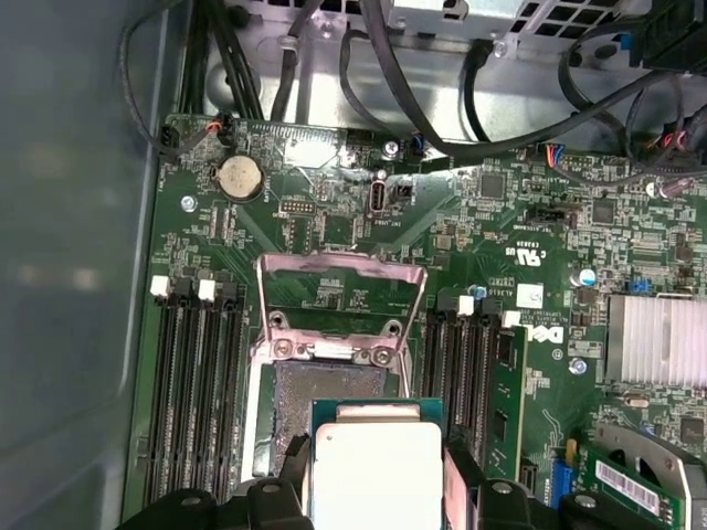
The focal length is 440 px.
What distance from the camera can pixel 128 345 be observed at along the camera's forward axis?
0.650ft

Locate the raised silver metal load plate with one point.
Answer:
(345, 266)

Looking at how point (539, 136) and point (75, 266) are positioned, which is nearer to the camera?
point (75, 266)

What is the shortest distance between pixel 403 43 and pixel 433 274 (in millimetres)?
127

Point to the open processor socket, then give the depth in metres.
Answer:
[327,387], 0.206 metres

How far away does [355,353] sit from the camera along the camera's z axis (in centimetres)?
20.8

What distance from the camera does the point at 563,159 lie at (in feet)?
0.73

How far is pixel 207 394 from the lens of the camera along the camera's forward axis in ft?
0.67

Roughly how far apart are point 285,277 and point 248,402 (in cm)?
6.1

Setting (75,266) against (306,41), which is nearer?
(75,266)

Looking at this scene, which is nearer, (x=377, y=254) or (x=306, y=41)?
(x=377, y=254)

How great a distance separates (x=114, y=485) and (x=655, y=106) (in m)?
0.33

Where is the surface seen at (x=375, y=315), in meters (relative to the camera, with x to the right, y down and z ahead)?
(0.011, 0.021, 0.212)

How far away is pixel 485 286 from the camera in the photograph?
0.709 feet

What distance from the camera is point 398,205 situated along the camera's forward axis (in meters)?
0.22

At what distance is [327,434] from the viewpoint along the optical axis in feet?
0.48

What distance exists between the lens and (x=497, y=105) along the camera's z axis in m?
0.23

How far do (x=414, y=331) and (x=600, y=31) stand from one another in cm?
17.4

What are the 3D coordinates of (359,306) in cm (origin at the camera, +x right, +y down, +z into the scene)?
(0.4, 1.7, 21.2)
